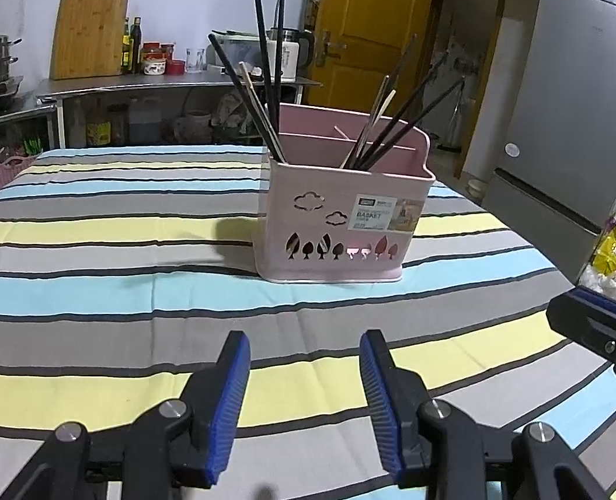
Tell me whether the surface at <362, 24> is closer to the camera than the surface at <545, 264>. Return JSON.
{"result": false}
Tell me whether the surface at <113, 402> is closer to the camera than the surface at <54, 241>. Return JSON.
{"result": true}
Tell me whether the surface at <307, 401> is closer to the camera than the surface at <491, 102>. Return JSON.
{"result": true}
Estimate depth: the surface at <224, 439>. Measure in cm. Return JSON.
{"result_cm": 7.9}
